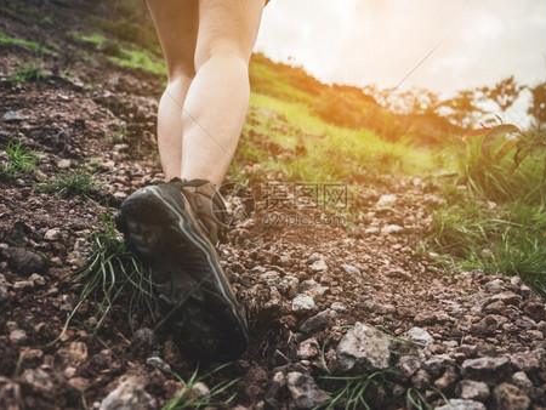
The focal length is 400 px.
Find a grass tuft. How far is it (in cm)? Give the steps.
Position in the image: (72, 184)
Opposite edges: (35, 187), (100, 184)
Size in pixels = √((100 - 35)² + (187 - 184)²) = 65 px
True size ≈ 14.0 cm
Distance from the camera = focal length · true size / size in pixels = 400 · 14.0 / 65 = 86.2 cm
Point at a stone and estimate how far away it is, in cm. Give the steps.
Position in the image: (363, 349)
Opposite edges: (336, 353), (390, 346)
Size in pixels = √((390 - 336)² + (353 - 346)²) = 54 px
True size ≈ 7.9 cm
Distance from the camera = focal length · true size / size in pixels = 400 · 7.9 / 54 = 58.5 cm
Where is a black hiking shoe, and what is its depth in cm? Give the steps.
Position in the image: (187, 263)
Opposite edges: (158, 186), (219, 358)
Size in pixels = √((219 - 158)² + (358 - 186)²) = 182 px
True size ≈ 25.2 cm
Distance from the camera = focal length · true size / size in pixels = 400 · 25.2 / 182 = 55.4 cm
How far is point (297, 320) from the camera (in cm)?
67.8
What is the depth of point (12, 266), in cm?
59.4
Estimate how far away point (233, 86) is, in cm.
68.0
